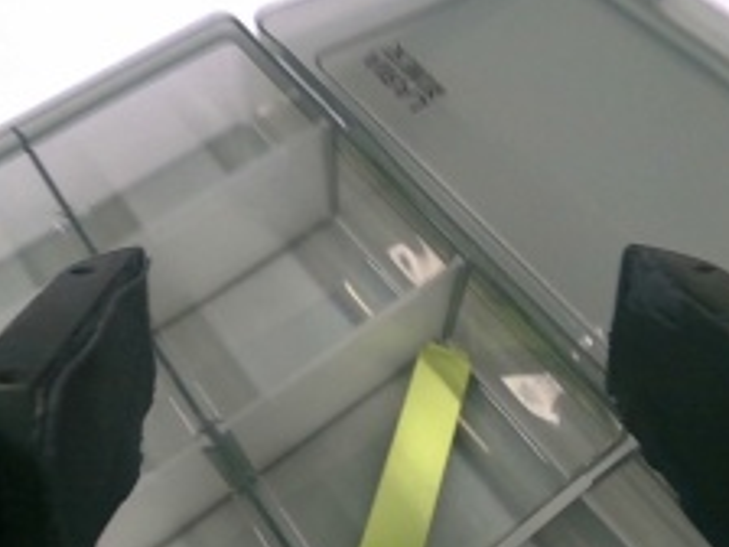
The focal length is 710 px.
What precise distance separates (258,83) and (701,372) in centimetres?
16.3

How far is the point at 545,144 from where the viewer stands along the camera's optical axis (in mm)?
212

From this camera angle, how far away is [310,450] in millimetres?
173

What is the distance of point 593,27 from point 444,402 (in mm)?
143

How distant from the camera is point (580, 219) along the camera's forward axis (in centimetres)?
20.0

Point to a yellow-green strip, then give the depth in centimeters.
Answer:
[411, 486], 15.9 centimeters

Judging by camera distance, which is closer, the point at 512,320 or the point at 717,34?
the point at 512,320

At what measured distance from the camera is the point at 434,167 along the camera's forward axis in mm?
198

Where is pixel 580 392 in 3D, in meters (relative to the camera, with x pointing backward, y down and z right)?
(-0.180, 0.029, 0.053)

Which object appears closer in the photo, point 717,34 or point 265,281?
point 265,281

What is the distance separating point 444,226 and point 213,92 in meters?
0.08

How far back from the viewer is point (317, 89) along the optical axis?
0.627ft

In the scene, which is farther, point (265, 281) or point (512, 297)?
point (265, 281)

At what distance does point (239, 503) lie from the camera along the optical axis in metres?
0.17

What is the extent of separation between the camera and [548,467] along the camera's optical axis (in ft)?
0.57

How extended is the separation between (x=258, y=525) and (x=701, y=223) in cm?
14.3

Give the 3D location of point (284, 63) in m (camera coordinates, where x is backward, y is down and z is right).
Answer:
(-0.198, -0.060, -0.023)

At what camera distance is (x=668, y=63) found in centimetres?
23.0
